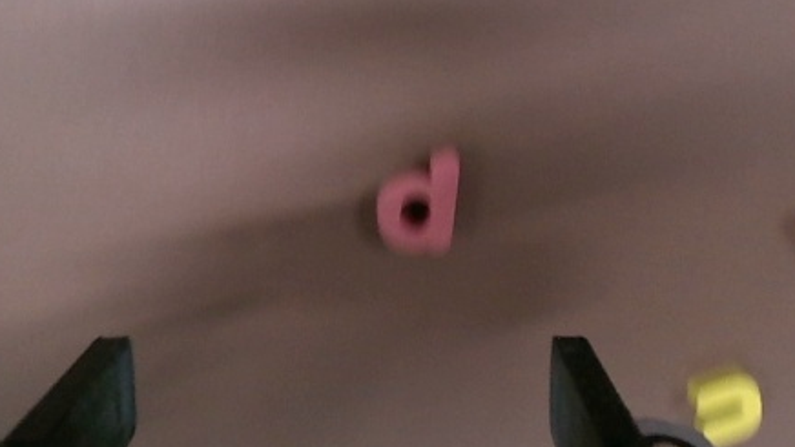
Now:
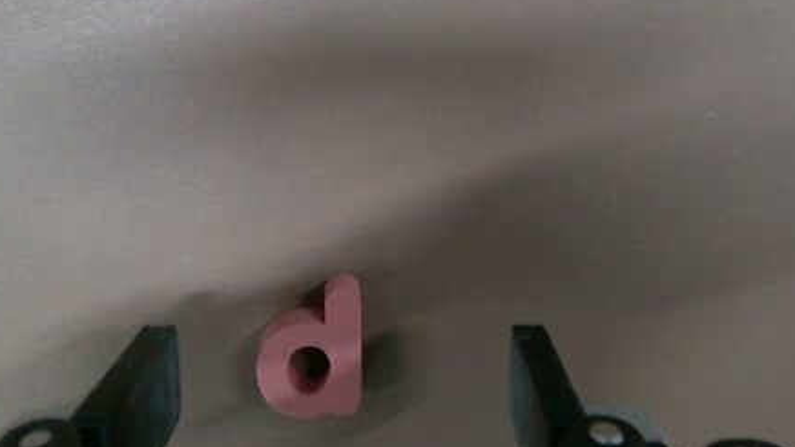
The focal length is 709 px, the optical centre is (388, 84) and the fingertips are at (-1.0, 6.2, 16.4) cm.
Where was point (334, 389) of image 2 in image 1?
[432, 234]
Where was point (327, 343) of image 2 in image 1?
[431, 197]
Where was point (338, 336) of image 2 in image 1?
[439, 192]
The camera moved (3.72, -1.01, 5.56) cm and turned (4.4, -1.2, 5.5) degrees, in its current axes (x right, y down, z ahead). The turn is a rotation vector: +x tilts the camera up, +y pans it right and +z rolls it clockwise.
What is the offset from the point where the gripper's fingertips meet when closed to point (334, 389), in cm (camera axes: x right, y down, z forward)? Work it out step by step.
In image 1: (432, 234)
Lens distortion: small
With the camera's turn undone = (432, 234) rotated by (-4.4, 1.2, -5.5) degrees = (465, 286)
Parallax in x = 465 - 334 = 131 px
Pixels from centre = 465 - 388 = 77 px
Depth = (focal length × move right - pixels from centre × move ahead) / parallax = (709 × 3.72 - 77 × 5.56) / 131 = (2637.48 - 428.12) / 131 = 2209.36 / 131 = 16.9 cm
Right of the camera = (x - centre x) × depth / focal length = (334 - 388) × 16.9 / 709 = -1.3 cm
Down from the camera = (y - centre y) × depth / focal length = (389 - 84) × 16.9 / 709 = 7.3 cm
From the fingertips = (right, down, depth) - fingertips = (-1.3, 7.3, 16.9) - (-1.0, 6.2, 16.4) = (-0.3, 1.1, 0.5) cm
Between the fingers? maybe
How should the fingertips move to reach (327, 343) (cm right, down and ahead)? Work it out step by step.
In image 1: (431, 197)
Lens distortion: small
With the camera's turn undone = (431, 197) rotated by (-4.4, 1.2, -5.5) degrees = (460, 248)
Parallax in x = 460 - 327 = 133 px
Pixels from centre = 460 - 388 = 72 px
Depth = (focal length × move right - pixels from centre × move ahead) / parallax = (709 × 3.72 - 72 × 5.56) / 133 = (2637.48 - 400.32) / 133 = 2237.16 / 133 = 16.8 cm
Right of the camera = (x - centre x) × depth / focal length = (327 - 388) × 16.8 / 709 = -1.4 cm
Down from the camera = (y - centre y) × depth / focal length = (343 - 84) × 16.8 / 709 = 6.1 cm
From the fingertips = (right, down, depth) - fingertips = (-1.4, 6.1, 16.8) - (-1.0, 6.2, 16.4) = (-0.4, -0.1, 0.4) cm
Between the fingers? yes
